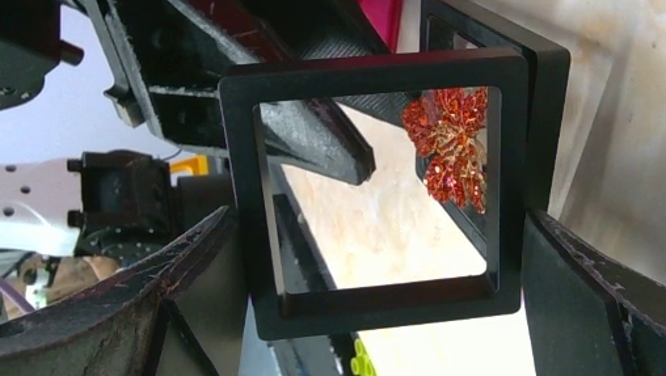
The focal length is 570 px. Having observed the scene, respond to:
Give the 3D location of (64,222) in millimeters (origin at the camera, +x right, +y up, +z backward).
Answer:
(-200, -24, -456)

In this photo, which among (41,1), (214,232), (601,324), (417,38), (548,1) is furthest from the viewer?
(41,1)

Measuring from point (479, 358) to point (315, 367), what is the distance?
0.708ft

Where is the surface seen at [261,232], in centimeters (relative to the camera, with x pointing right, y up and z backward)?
(-1.6, -1.0, -13.7)

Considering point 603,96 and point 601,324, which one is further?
point 603,96

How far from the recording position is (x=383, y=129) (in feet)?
0.864

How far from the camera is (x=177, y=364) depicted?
0.312 ft

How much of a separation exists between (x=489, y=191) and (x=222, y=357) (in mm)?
72

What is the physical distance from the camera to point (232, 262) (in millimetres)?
124

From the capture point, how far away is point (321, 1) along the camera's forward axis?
0.620 ft

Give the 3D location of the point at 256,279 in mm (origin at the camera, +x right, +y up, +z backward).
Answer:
(-18, -22, -140)

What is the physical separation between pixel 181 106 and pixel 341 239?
15.3 cm

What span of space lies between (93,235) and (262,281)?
1.192 ft

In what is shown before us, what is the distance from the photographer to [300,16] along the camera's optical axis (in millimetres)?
199

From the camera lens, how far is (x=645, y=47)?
120 mm

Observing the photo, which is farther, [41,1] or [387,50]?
[41,1]

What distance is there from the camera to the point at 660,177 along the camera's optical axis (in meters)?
0.120

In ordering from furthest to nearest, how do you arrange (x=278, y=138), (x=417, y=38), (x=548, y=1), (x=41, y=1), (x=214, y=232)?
(x=41, y=1) → (x=417, y=38) → (x=278, y=138) → (x=548, y=1) → (x=214, y=232)

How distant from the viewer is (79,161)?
0.478m

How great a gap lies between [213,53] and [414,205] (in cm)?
10.5

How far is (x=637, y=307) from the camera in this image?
0.264ft

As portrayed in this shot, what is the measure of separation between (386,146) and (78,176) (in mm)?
307

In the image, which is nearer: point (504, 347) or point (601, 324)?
point (601, 324)
